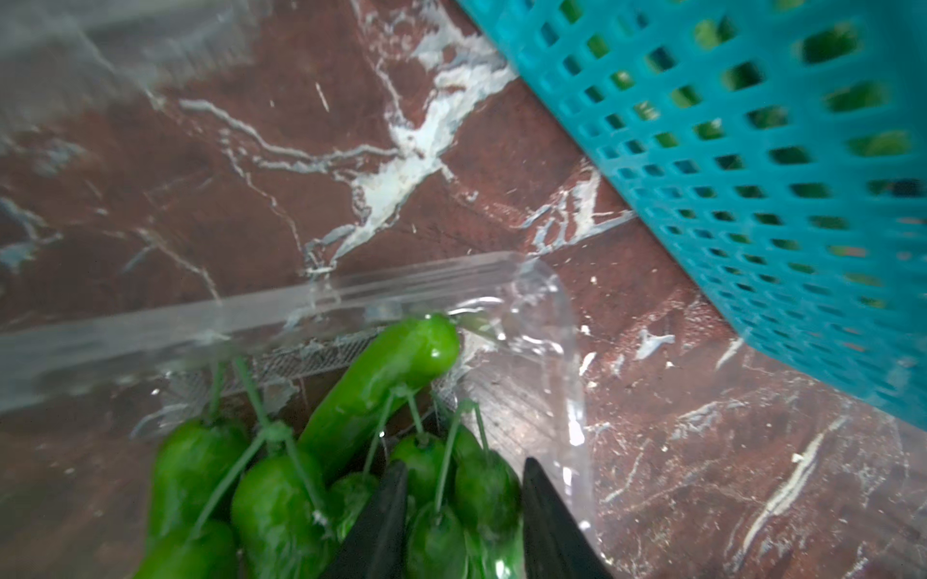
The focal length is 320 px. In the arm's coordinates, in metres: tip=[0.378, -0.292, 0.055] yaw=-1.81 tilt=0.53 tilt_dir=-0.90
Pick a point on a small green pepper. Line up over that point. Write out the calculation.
Small green pepper: pixel (181, 556)
Where the gripper would land: (462, 471)
Gap right in the picture ~ -0.065 m
Gap up in the picture ~ -0.003 m
Picture right, in the arm's axes = (cos(yaw), sin(yaw)) = (cos(-1.81), sin(-1.81)) = (-0.237, -0.972)
Picture up, in the arm's axes = (-sin(yaw), cos(yaw)) = (0.972, -0.237)
Move = gap right * picture right + gap up * picture up = -0.065 * (-0.237, -0.972) + (-0.003) * (0.972, -0.237) = (0.012, 0.064) m
Target = tip + move = (0.378, -0.292) + (0.012, 0.064) = (0.390, -0.228) m
Distance to move = sqrt(0.012**2 + 0.064**2) = 0.065 m
Lined up to begin with (within 0.02 m)? 0.065 >= 0.02, so no
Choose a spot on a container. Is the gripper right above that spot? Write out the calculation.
Container: pixel (104, 382)
Where the gripper would land: (462, 471)
Gap right in the picture ~ -0.099 m
Gap up in the picture ~ 0.024 m
Picture right, in the arm's axes = (cos(yaw), sin(yaw)) = (cos(-1.81), sin(-1.81)) = (-0.237, -0.972)
Picture up, in the arm's axes = (-sin(yaw), cos(yaw)) = (0.972, -0.237)
Move = gap right * picture right + gap up * picture up = -0.099 * (-0.237, -0.972) + 0.024 * (0.972, -0.237) = (0.047, 0.091) m
Target = tip + move = (0.378, -0.292) + (0.047, 0.091) = (0.425, -0.201) m
Distance to move = sqrt(0.047**2 + 0.091**2) = 0.102 m
Lined up (within 0.02 m)? 0.102 >= 0.02, so no
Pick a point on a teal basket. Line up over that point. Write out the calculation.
Teal basket: pixel (745, 113)
Where the gripper would land: (462, 471)
Gap right in the picture ~ 0.059 m
Gap up in the picture ~ 0.090 m
Picture right, in the arm's axes = (cos(yaw), sin(yaw)) = (cos(-1.81), sin(-1.81)) = (-0.237, -0.972)
Picture up, in the arm's axes = (-sin(yaw), cos(yaw)) = (0.972, -0.237)
Move = gap right * picture right + gap up * picture up = 0.059 * (-0.237, -0.972) + 0.090 * (0.972, -0.237) = (0.073, -0.079) m
Target = tip + move = (0.378, -0.292) + (0.073, -0.079) = (0.451, -0.371) m
Distance to move = sqrt(0.073**2 + (-0.079)**2) = 0.108 m
Lined up to begin with (within 0.02 m)? 0.108 >= 0.02, so no
